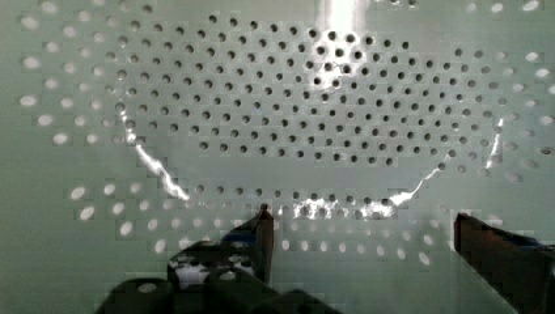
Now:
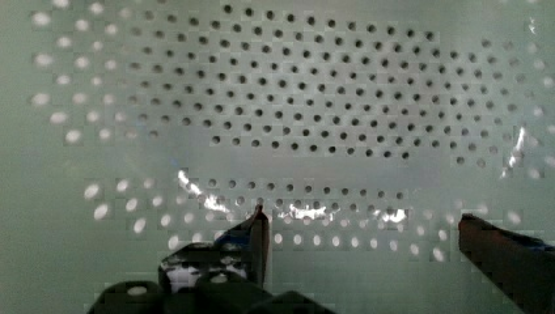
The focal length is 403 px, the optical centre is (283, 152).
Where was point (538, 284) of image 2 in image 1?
on the gripper
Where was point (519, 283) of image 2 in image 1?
on the gripper
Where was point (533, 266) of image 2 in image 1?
on the gripper
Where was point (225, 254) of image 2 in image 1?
on the gripper
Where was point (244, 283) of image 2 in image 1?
on the gripper
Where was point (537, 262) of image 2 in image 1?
on the gripper
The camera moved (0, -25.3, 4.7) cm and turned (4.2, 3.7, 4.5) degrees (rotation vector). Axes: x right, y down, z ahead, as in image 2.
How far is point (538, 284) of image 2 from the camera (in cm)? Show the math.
Match in image 1: it moves with the camera, so can't triangulate
Depth by eye ≈ 12.0 cm
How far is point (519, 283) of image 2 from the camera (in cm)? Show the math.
Match in image 1: it moves with the camera, so can't triangulate
Depth by eye ≈ 13.0 cm
